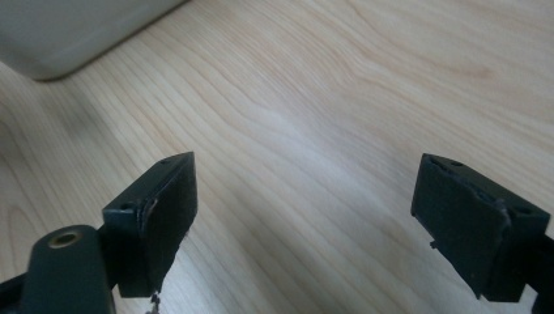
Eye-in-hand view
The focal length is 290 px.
Work out whether point (374,123) or point (107,42) is the more distant one.
Point (107,42)
Please report the distance between the lens and point (444,85). A rough figure will do. Write numbers in words.
Fifteen centimetres
How far into the scene is point (205,244), counting from the camera? A rough figure will do. Write numbers in words.
Twelve centimetres
How far away does point (349,118) sit from the point where this was shot? A rough figure will do. Write numbers in words.
Fourteen centimetres
Please tell me the depth of point (73,84) as seen from the camera. A rough figure will do. Write numbers in words.
Eighteen centimetres
How far apart are point (349,118) and point (107,42) in real space, point to point? A rough figure will do. Write numbers in words.
Sixteen centimetres
How far is point (115,20) from where the picture was taken? A rough figure will do. Write numbers in words.
Eighteen centimetres
